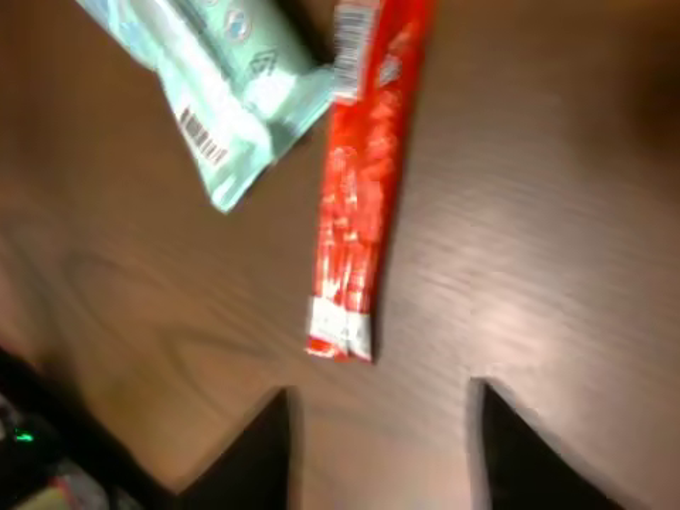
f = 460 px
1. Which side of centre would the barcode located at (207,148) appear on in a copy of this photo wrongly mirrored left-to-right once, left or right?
right
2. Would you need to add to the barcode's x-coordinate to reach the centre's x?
yes
